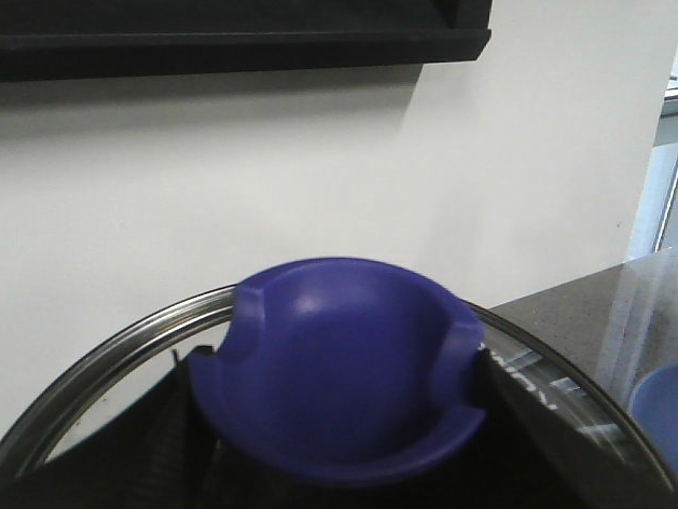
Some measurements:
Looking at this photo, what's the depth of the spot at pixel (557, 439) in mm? 86
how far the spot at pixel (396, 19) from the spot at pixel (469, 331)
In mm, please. 329
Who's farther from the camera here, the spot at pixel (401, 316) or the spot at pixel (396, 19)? spot at pixel (396, 19)
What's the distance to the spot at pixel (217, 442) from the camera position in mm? 113
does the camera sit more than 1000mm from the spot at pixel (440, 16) no
